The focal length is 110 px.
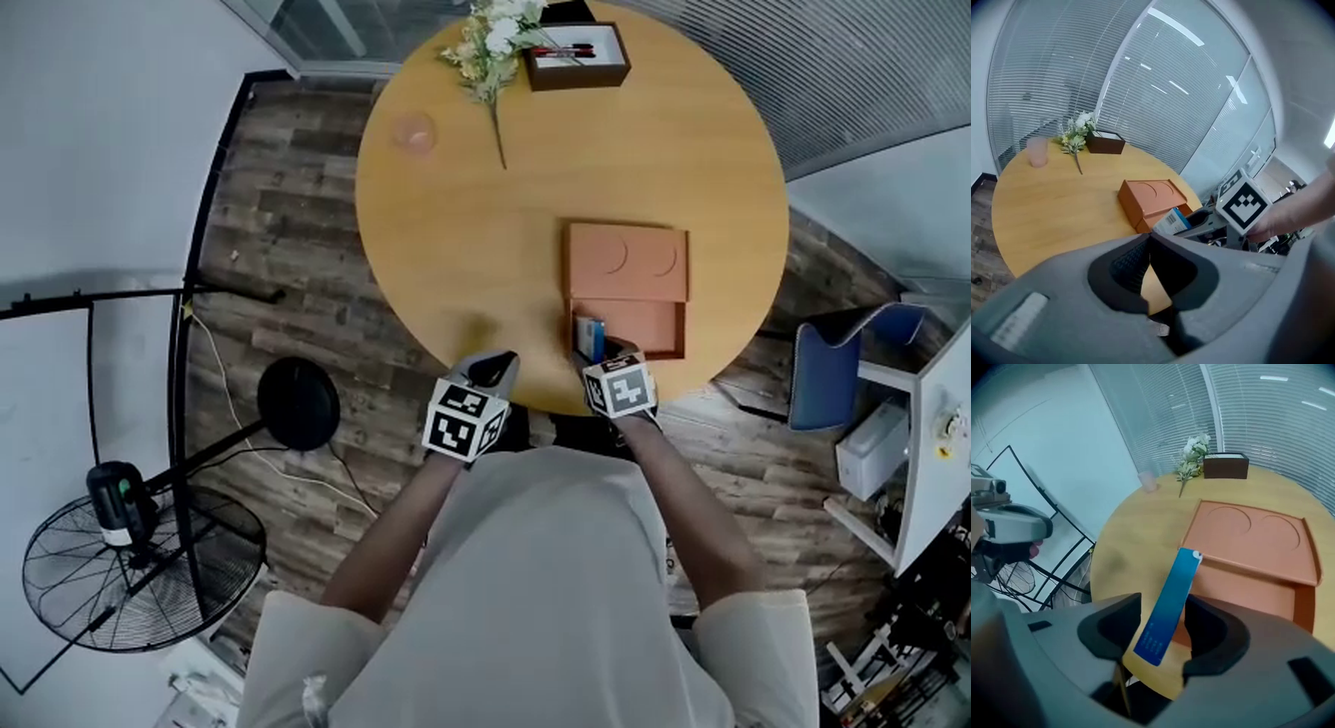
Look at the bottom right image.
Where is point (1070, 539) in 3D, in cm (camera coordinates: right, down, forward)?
(-114.3, -7.7, 131.4)

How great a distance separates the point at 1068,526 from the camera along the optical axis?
121.7 cm

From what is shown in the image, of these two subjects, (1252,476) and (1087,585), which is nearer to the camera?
(1252,476)

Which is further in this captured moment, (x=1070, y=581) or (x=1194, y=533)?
(x=1070, y=581)

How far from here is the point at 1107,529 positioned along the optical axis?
0.441m

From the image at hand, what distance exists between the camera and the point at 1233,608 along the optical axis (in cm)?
5.3

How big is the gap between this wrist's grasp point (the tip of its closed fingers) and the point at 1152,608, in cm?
11.3

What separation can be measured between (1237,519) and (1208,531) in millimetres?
69

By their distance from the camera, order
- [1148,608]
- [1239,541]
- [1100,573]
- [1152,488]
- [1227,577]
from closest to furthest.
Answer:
[1239,541], [1227,577], [1148,608], [1100,573], [1152,488]

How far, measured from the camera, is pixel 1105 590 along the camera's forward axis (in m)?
0.263

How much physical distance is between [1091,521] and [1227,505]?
5.348 feet

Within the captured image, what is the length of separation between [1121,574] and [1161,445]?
3.716 ft

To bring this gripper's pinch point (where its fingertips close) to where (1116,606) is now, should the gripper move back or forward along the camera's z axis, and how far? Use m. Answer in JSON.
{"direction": "back", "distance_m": 0.042}

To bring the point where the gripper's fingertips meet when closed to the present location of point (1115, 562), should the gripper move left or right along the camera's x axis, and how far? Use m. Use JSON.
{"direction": "left", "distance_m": 0.115}

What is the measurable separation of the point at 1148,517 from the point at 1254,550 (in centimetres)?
33.1

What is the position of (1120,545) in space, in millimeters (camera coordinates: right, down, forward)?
(-105, -1, 344)

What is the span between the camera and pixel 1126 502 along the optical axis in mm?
530

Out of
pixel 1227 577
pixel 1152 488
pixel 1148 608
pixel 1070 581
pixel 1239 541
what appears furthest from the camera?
pixel 1070 581

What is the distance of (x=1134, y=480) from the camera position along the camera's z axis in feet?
4.702

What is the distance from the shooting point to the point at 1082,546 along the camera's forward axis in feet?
5.030

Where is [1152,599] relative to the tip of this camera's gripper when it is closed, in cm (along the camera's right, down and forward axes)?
(-0.8, 5.8, 9.9)

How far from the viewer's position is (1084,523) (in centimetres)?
138.2

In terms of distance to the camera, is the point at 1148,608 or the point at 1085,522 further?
the point at 1085,522

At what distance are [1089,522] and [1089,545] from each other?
14.98 inches

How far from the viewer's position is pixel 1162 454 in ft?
2.798

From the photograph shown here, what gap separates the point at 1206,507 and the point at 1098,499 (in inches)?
59.40

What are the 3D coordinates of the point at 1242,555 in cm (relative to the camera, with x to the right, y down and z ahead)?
(13.3, 1.4, 12.9)
